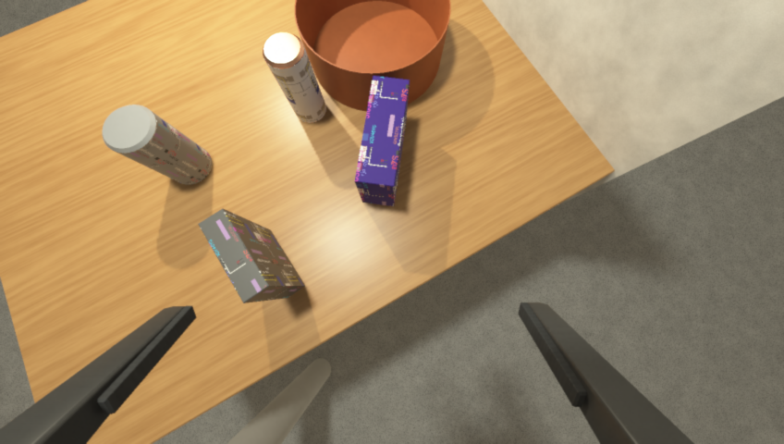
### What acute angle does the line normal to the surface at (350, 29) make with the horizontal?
90 deg

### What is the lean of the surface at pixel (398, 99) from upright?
90 deg

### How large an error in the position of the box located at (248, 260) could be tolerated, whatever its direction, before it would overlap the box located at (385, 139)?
5.6 inches

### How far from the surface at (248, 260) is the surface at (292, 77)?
9.5 inches

